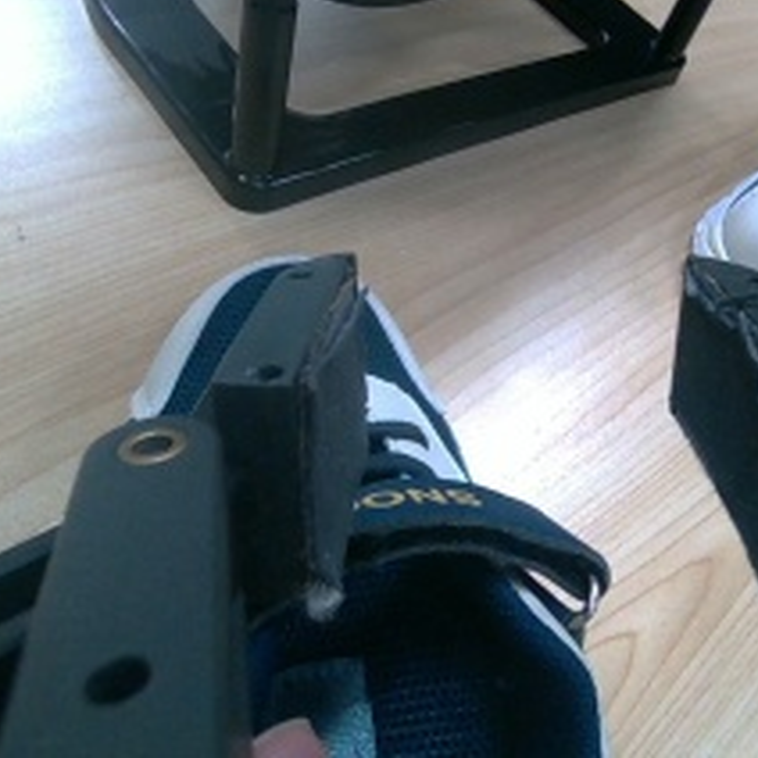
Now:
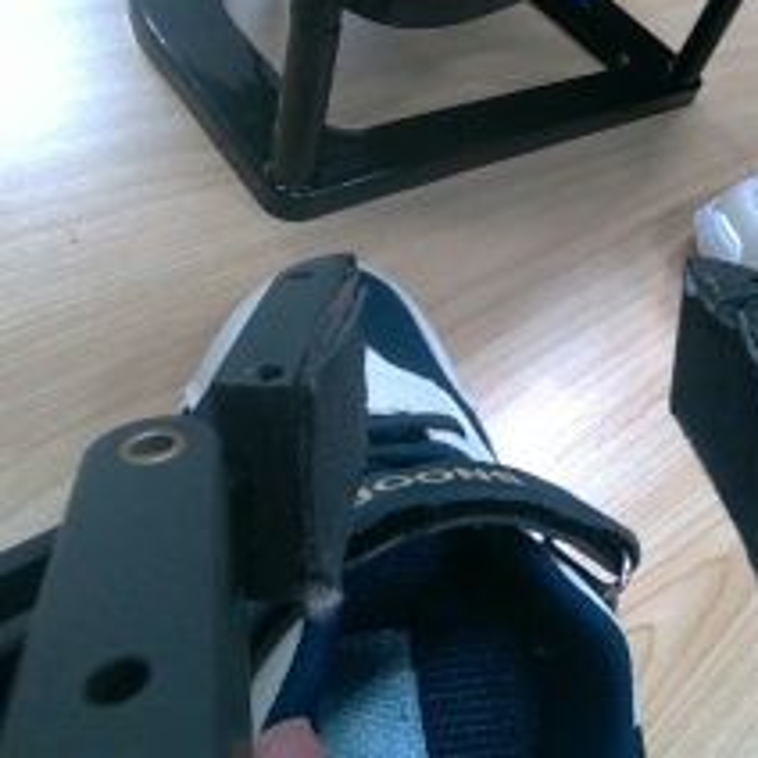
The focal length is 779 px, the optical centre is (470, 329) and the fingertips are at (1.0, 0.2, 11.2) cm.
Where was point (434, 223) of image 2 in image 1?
[404, 212]
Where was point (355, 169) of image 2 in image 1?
[320, 157]
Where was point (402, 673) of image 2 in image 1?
[356, 707]
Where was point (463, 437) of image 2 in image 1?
[425, 447]
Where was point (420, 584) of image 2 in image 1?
[377, 609]
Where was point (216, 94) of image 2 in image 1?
[174, 80]
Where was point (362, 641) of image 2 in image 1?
[313, 671]
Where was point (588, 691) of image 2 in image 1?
[551, 728]
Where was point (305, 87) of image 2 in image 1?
[263, 71]
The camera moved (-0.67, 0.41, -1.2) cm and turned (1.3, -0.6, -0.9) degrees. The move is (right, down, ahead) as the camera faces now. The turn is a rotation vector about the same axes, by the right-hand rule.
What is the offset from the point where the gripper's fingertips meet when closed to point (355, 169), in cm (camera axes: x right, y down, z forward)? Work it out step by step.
Match in image 1: (320, 157)
Lens distortion: small
Corrected for the turn = (320, 157) rotated by (-1.3, 0.6, 0.9) degrees = (332, 174)
Disparity in x = 332 - 355 = -23 px
Pixels from centre = 332 - 470 = -138 px
Depth = (focal length * move right - pixels from centre * move ahead) / disparity = (779 * (-0.67) - (-138) * (-1.2)) / (-23) = (-521.93 - 165.6) / (-23) = -687.53 / (-23) = 29.9 cm
Right of the camera = (x - centre x) * depth / focal length = (355 - 470) * 29.9 / 779 = -4.4 cm
Down from the camera = (y - centre y) * depth / focal length = (169 - 329) * 29.9 / 779 = -6.1 cm
From the fingertips = (right, down, depth) - fingertips = (-4.4, -6.1, 29.9) - (1.0, 0.2, 11.2) = (-5.4, -6.3, 18.7) cm
If I closed now, would that point be between the fingertips? no
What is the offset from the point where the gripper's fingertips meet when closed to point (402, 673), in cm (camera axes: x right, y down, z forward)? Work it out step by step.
Match in image 1: (356, 707)
Lens distortion: small
Corrected for the turn = (356, 707) rotated by (-1.3, 0.6, 0.9) degrees = (357, 727)
Disparity in y = 727 - 673 = 54 px
Pixels from centre = 727 - 329 = 398 px
Depth = (focal length * move down - pixels from centre * move ahead) / disparity = (779 * 0.41 - 398 * (-1.2)) / 54 = (319.39 - (-477.6)) / 54 = 796.99 / 54 = 14.8 cm
Right of the camera = (x - centre x) * depth / focal length = (402 - 470) * 14.8 / 779 = -1.3 cm
Down from the camera = (y - centre y) * depth / focal length = (673 - 329) * 14.8 / 779 = 6.5 cm
From the fingertips = (right, down, depth) - fingertips = (-1.3, 6.5, 14.8) - (1.0, 0.2, 11.2) = (-2.3, 6.3, 3.6) cm
If I closed now, would that point be between the fingertips? no
